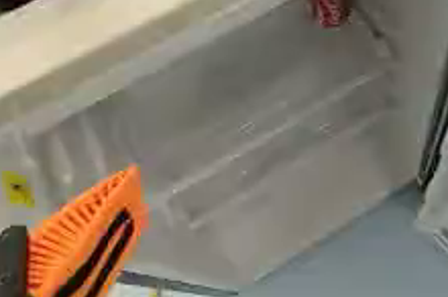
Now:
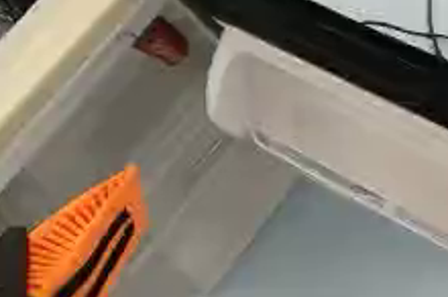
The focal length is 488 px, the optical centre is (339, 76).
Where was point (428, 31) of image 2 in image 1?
out of view
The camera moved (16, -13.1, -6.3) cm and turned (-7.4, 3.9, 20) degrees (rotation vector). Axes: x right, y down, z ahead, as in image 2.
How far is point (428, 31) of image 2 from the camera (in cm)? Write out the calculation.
In image 1: out of view, so can't triangulate
Depth ~ 116.2 cm
